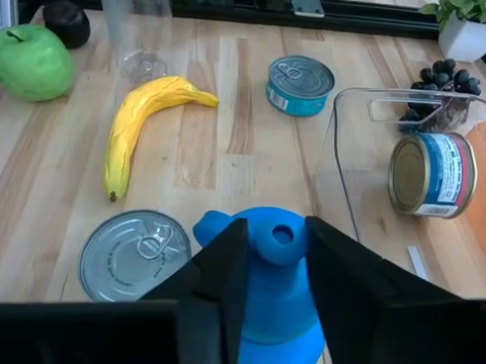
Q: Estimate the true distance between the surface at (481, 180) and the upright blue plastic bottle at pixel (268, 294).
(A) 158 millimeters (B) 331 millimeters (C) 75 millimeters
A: (B)
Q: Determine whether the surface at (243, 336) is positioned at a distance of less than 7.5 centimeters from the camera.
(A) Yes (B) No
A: (B)
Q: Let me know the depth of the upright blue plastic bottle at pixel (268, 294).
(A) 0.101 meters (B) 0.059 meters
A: (A)
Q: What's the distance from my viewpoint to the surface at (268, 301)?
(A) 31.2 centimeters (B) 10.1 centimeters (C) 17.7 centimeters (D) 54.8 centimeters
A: (B)
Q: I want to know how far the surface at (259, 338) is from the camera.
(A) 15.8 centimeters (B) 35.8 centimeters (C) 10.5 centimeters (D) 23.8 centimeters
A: (C)
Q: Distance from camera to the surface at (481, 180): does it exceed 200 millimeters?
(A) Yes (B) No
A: (A)
